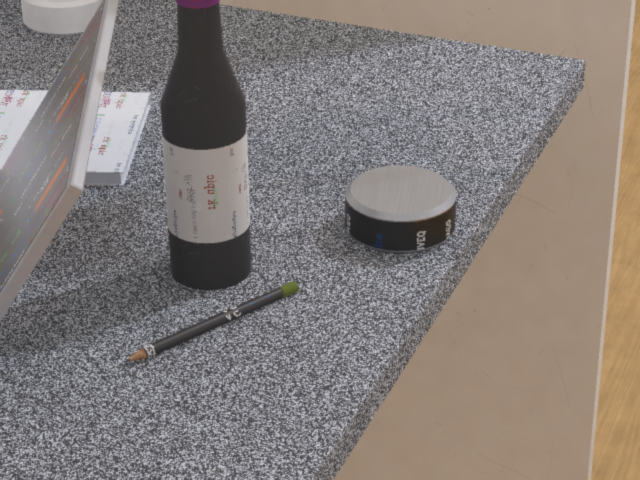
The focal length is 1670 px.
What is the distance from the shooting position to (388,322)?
1177 mm

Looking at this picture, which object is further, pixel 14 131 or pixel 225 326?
pixel 14 131

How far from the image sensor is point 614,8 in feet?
5.497

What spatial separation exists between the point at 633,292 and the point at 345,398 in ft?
5.923

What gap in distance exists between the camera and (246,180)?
119.4 cm

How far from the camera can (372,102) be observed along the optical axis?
4.867ft

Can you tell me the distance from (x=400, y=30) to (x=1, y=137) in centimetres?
53.6

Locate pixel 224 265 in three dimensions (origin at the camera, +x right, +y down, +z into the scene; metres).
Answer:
(-0.069, 0.018, 1.207)

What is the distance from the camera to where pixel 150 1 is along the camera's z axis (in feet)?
5.545

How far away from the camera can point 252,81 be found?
1524mm

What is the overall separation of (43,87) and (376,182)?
38.8 centimetres

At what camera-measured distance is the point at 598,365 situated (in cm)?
189.1

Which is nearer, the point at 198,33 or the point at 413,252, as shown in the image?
the point at 198,33

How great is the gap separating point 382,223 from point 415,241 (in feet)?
0.095

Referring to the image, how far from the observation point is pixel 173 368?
1130mm

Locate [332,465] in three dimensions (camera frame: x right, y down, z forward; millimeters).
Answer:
(8, 143, 1062)

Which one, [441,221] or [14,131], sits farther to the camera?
[14,131]
